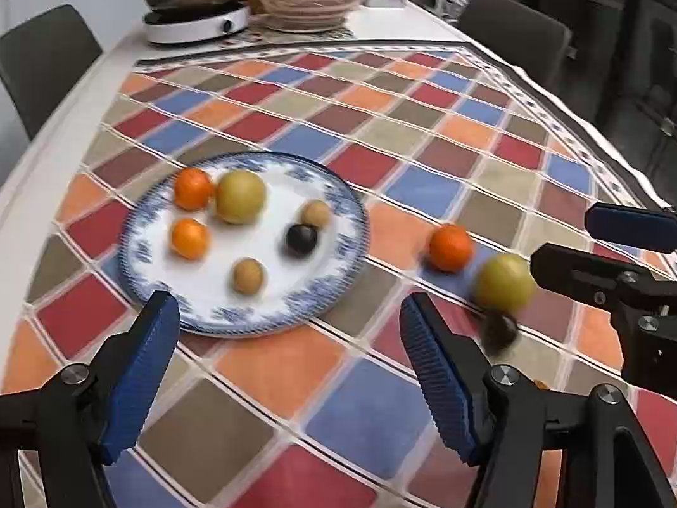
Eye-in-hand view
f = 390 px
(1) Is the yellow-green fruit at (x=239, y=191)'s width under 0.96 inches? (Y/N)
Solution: N.
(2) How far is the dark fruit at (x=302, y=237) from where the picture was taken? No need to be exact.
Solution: Roughly 12 inches.
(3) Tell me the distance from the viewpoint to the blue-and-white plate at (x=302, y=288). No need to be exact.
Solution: The depth is 11 inches.
